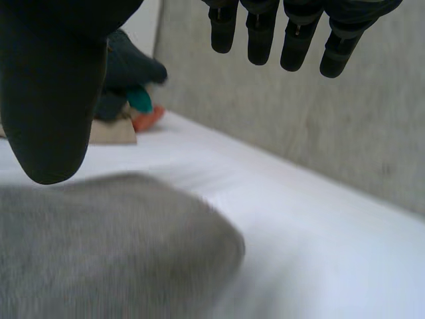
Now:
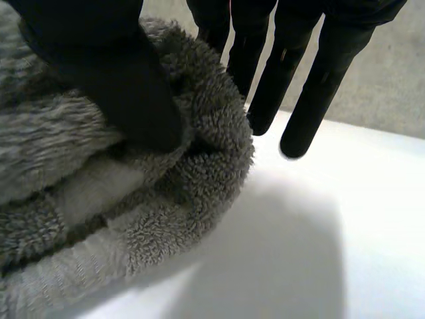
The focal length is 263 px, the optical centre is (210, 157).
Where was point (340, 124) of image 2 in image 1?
[390, 209]
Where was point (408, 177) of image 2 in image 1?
out of view
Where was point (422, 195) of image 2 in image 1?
out of view
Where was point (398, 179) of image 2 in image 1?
out of view
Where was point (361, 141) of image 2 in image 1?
[408, 237]
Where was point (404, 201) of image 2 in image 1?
out of view
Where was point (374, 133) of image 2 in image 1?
[423, 227]
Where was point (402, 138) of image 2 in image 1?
out of view
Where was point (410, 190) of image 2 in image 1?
out of view
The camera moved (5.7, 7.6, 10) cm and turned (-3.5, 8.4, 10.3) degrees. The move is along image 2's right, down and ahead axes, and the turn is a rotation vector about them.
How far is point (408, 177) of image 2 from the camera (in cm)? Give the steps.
In image 1: out of view, so can't triangulate
Depth ≈ 26.5 cm
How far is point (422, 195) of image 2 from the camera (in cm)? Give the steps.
In image 1: out of view, so can't triangulate
Depth ≈ 22.5 cm
